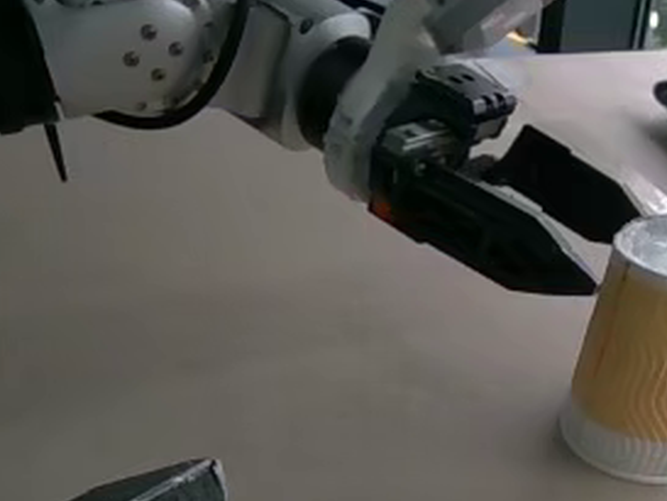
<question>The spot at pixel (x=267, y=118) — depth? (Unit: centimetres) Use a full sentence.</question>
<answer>The spot at pixel (x=267, y=118) appears at a camera distance of 41.2 centimetres.</answer>
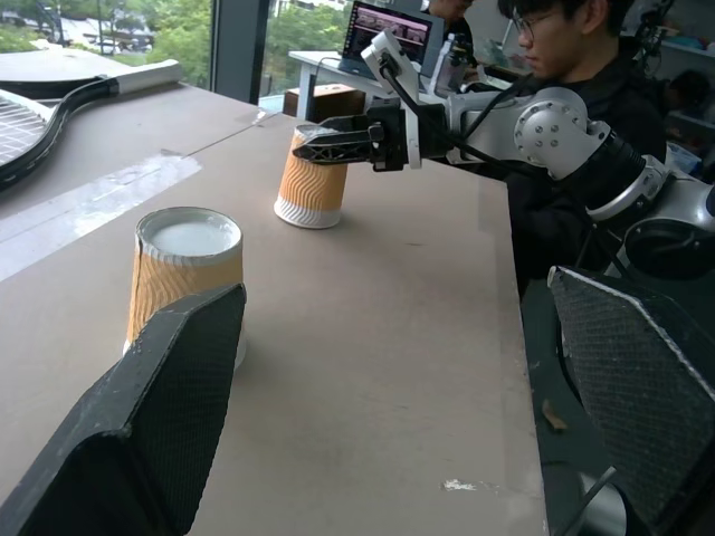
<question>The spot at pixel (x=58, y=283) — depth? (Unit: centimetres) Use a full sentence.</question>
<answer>The spot at pixel (x=58, y=283) appears at a camera distance of 29.2 centimetres.</answer>
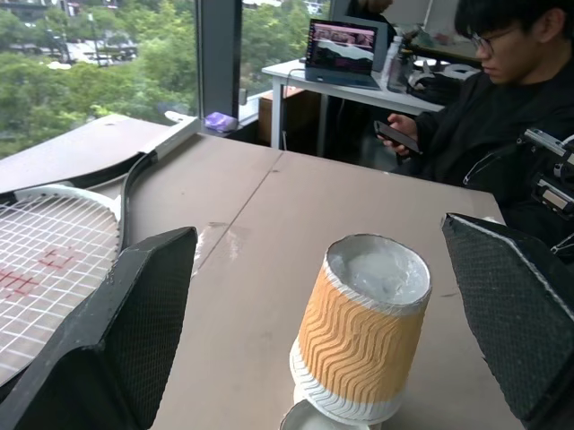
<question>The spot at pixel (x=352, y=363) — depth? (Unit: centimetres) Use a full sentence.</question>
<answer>The spot at pixel (x=352, y=363) appears at a camera distance of 18.2 centimetres.</answer>
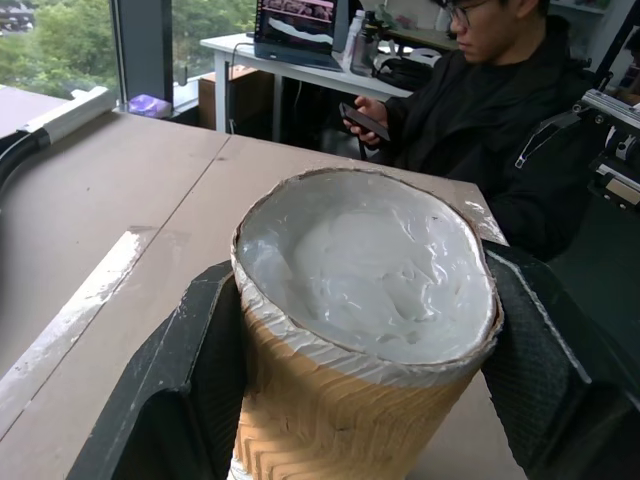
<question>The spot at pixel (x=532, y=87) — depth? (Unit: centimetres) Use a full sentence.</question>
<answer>The spot at pixel (x=532, y=87) appears at a camera distance of 75.6 centimetres.</answer>
